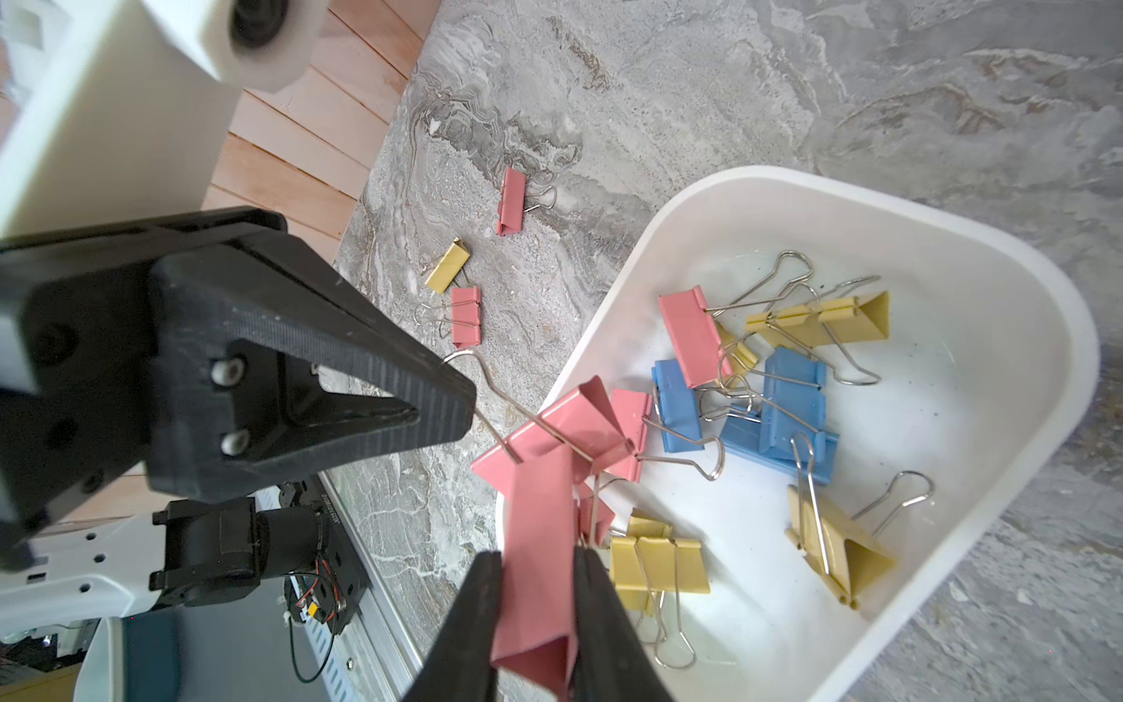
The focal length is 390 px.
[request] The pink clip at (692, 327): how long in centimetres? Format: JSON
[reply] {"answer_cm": 5.0}
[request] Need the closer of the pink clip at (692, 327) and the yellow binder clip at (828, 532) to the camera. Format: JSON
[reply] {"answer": "yellow binder clip"}
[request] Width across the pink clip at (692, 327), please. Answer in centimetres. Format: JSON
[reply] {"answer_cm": 2.6}
